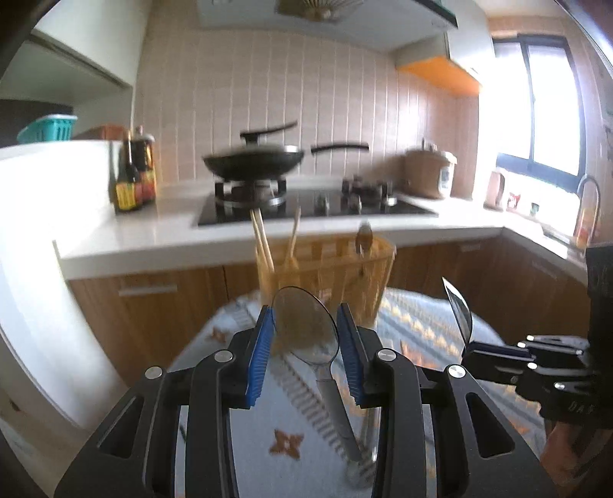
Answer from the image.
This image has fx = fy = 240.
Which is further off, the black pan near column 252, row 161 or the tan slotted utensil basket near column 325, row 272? The black pan sits farther back.
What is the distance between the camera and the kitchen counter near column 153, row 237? The kitchen counter near column 153, row 237 sits about 41.3 centimetres away.
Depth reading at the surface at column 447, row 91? Roughly 102.8 centimetres from the viewpoint.
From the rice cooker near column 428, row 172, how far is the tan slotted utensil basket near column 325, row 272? Straight line: 96.5 centimetres.
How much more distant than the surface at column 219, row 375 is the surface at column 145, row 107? The gap is 58.5 centimetres.
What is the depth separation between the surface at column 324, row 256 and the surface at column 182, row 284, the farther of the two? It's 7.1 centimetres farther away.
